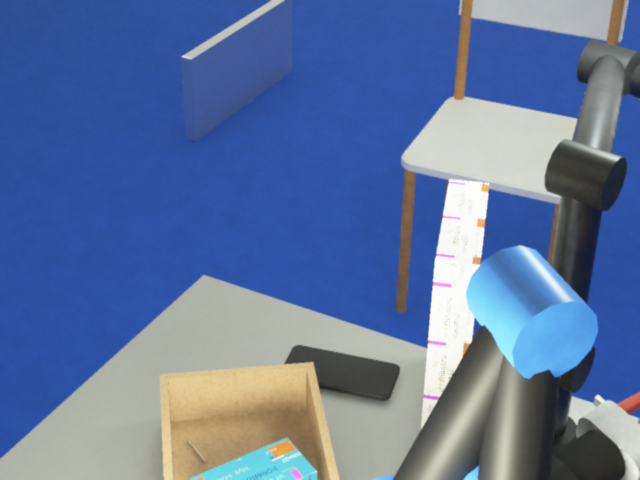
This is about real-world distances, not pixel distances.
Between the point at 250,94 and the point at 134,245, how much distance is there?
1000mm

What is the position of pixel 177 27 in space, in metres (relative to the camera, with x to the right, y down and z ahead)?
(-0.589, -0.878, 4.638)

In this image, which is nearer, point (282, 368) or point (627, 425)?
point (627, 425)

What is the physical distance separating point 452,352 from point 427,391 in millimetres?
71

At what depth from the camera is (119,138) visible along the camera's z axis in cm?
380.5

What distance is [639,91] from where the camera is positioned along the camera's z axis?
156.9 cm

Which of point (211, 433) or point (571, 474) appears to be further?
point (211, 433)

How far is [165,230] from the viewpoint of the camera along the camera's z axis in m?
3.320

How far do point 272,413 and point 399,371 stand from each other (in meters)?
0.195

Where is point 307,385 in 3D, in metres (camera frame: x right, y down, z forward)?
(-0.016, 0.190, 1.463)

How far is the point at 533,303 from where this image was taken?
98.5 cm

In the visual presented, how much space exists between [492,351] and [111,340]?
1.979m

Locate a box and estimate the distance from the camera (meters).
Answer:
[453, 285], 1.304 meters

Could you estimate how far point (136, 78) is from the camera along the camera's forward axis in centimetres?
421.2

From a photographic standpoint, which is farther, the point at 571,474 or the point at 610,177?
the point at 610,177

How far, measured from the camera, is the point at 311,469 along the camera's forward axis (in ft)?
4.237

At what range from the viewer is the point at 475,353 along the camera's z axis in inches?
41.01

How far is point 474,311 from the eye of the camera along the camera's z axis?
3.462 ft
